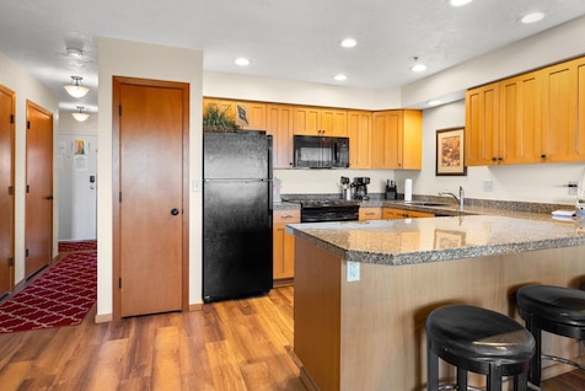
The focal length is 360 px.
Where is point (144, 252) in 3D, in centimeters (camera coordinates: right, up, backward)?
(-134, -52, -329)

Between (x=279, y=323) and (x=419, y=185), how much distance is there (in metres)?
3.01

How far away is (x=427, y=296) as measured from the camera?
185 centimetres

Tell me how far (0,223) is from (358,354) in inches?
146

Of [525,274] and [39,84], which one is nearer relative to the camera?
[525,274]

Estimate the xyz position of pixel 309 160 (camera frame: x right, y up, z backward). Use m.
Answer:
(0.22, 0.45, -4.67)

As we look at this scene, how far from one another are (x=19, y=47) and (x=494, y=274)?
14.3 feet

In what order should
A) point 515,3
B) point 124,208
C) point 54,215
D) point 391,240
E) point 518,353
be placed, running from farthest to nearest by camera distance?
point 54,215
point 124,208
point 515,3
point 391,240
point 518,353

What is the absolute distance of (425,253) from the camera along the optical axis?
1.45 m

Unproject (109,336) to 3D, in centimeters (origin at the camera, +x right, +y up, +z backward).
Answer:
(-143, -111, -287)

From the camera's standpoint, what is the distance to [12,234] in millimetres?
3843

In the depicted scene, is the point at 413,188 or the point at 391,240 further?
the point at 413,188

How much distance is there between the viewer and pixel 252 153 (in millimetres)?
3732

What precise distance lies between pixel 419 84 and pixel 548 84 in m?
1.69

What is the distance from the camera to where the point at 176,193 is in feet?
11.1

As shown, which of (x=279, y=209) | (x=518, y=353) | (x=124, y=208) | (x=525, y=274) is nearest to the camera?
(x=518, y=353)

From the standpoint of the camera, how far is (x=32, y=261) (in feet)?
14.5

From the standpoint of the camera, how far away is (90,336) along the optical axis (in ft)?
9.38

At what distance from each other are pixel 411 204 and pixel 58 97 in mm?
5229

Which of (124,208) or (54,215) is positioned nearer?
(124,208)

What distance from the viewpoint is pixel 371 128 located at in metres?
5.06

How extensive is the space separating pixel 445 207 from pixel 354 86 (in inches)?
78.0

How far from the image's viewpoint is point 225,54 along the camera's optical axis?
142 inches
